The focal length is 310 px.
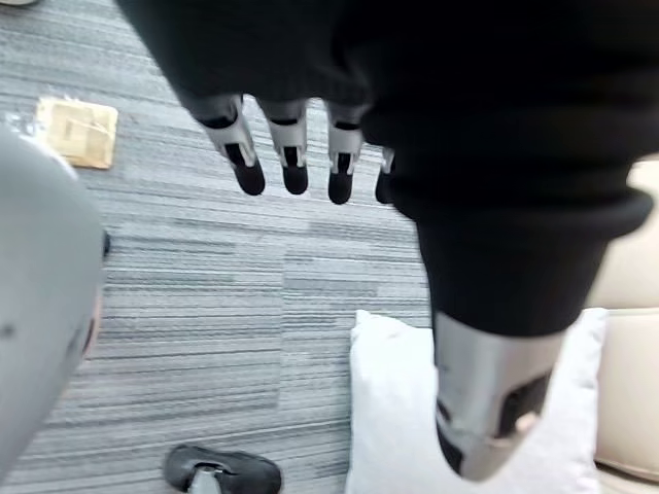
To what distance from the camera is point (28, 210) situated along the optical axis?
0.385 feet

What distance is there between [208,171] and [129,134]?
0.429 feet

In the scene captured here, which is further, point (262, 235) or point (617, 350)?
point (262, 235)

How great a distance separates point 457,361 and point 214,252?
514mm

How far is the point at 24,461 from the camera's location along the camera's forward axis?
15.83 inches

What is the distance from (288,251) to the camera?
0.571 m

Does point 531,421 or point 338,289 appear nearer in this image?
point 531,421

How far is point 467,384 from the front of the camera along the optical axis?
6.6 centimetres

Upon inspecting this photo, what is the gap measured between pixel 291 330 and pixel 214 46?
51.8 centimetres

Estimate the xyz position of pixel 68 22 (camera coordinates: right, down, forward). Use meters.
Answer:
(-0.449, -0.390, 0.510)

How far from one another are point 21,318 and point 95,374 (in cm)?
42.4

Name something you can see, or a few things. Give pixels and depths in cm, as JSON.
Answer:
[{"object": "small brown square", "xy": [77, 131], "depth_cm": 48.2}, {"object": "white cushion", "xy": [402, 412], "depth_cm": 43.3}]

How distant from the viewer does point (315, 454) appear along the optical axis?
1.725ft

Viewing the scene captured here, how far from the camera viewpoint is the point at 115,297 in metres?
0.466

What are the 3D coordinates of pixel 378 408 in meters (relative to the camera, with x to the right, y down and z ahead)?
(0.061, 0.228, 0.467)

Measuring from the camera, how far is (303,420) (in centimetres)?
52.8

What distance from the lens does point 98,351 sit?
1.474 ft

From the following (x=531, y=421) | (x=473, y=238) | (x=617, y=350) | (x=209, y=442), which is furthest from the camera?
(x=209, y=442)
